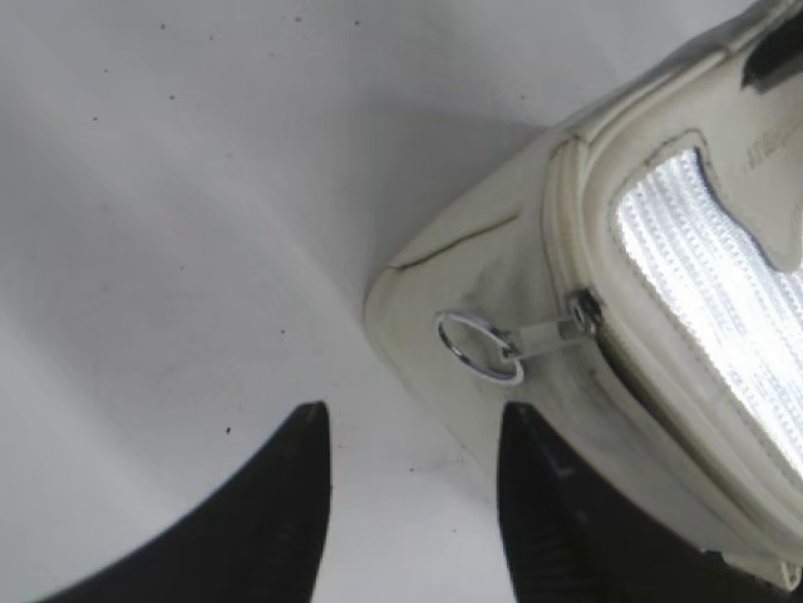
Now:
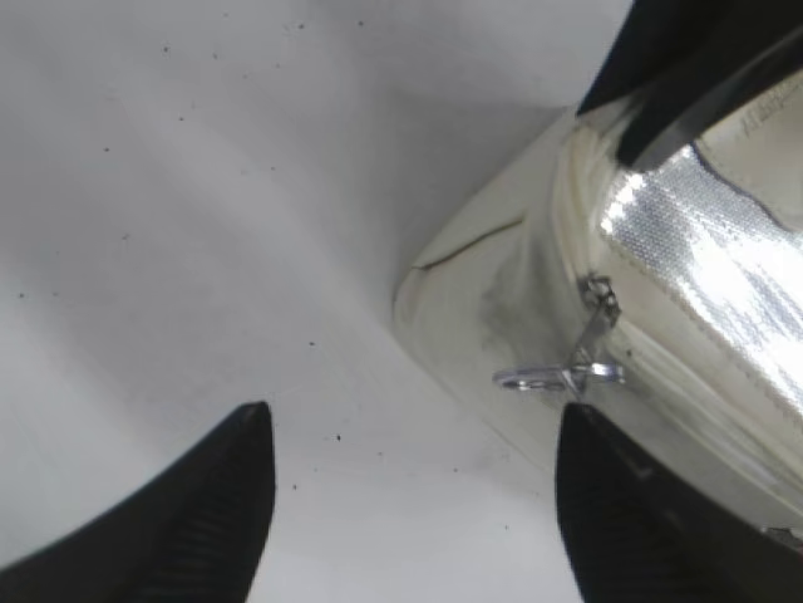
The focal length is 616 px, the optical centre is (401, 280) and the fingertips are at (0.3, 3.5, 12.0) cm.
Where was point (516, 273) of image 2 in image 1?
[497, 276]
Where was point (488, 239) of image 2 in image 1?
[465, 242]
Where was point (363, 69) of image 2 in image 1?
[355, 68]
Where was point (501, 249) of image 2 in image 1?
[483, 252]
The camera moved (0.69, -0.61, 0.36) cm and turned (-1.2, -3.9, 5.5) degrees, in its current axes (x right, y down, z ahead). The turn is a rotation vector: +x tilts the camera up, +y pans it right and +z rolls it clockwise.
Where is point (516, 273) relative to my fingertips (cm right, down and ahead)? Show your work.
Same point in image 1: (497, 276)
Lens distortion: small
With the camera's turn undone = (497, 276) rotated by (1.2, 3.9, -5.5) degrees = (539, 252)
Shift in x = 539 − 516 = 23 px
Pixels from centre = 539 − 401 = 138 px
Depth = (focal length × move right − pixels from centre × move ahead) ÷ shift = (616 × 0.69 − 138 × 0.36) ÷ 23 = (425.04 − 49.68) ÷ 23 = 375.36 ÷ 23 = 16.3 cm
Right of the camera = (x − centre x) × depth ÷ focal length = (516 − 401) × 16.3 ÷ 616 = 3.0 cm
Down from the camera = (y − centre y) × depth ÷ focal length = (273 − 280) × 16.3 ÷ 616 = -0.2 cm
From the fingertips = (right, down, depth) − fingertips = (3.0, -0.2, 16.3) − (0.3, 3.5, 12.0) = (2.7, -3.7, 4.3) cm
Between the fingers? no
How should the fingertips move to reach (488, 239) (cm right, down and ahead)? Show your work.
Same point in image 1: (465, 242)
Lens distortion: small
With the camera's turn undone = (465, 242) rotated by (1.2, 3.9, -5.5) degrees = (503, 221)
Shift in y = 221 − 239 = -18 px
Pixels from centre = 221 − 280 = -59 px
Depth = (focal length × move down − pixels from centre × move ahead) ÷ shift = (616 × (-0.61) − (-59) × 0.36) ÷ (-18) = (-375.76 − (-21.24)) ÷ (-18) = -354.52 ÷ (-18) = 19.7 cm
Right of the camera = (x − centre x) × depth ÷ focal length = (488 − 401) × 19.7 ÷ 616 = 2.8 cm
Down from the camera = (y − centre y) × depth ÷ focal length = (239 − 280) × 19.7 ÷ 616 = -1.3 cm
From the fingertips = (right, down, depth) − fingertips = (2.8, -1.3, 19.7) − (0.3, 3.5, 12.0) = (2.5, -4.8, 7.7) cm
Between the fingers? no
